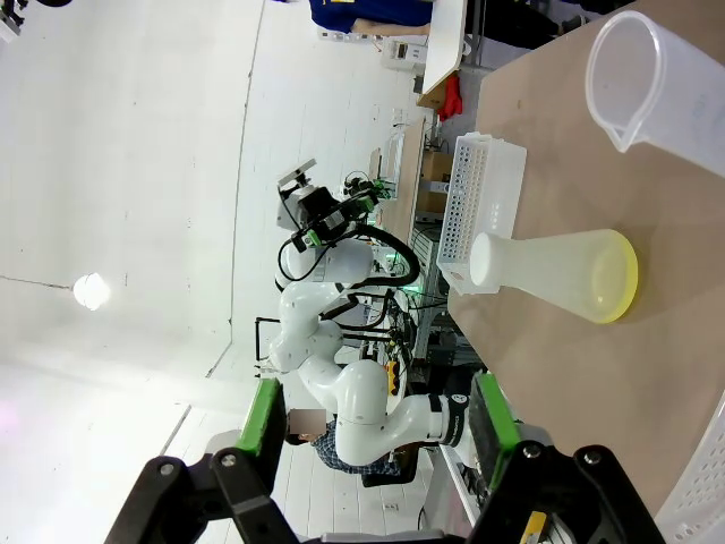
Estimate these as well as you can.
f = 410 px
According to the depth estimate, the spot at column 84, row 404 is 2.9 m from the camera.
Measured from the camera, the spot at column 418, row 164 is 1.7 m away.
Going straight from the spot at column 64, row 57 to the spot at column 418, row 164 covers 4.3 m.
